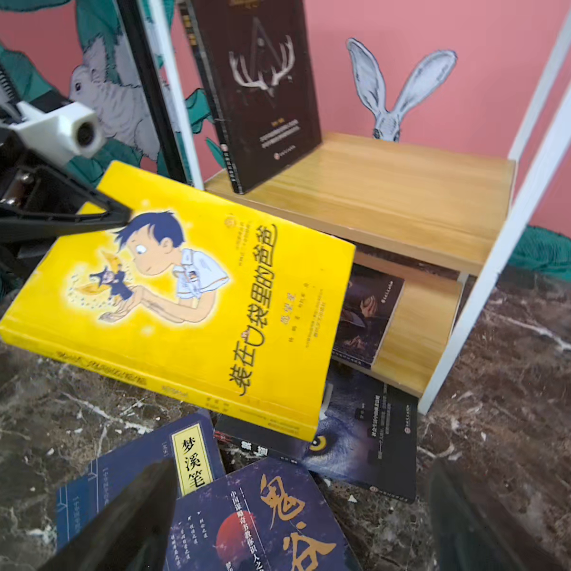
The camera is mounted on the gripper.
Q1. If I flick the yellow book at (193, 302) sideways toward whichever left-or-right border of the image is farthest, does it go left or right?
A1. Right

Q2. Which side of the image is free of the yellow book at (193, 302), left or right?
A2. Right

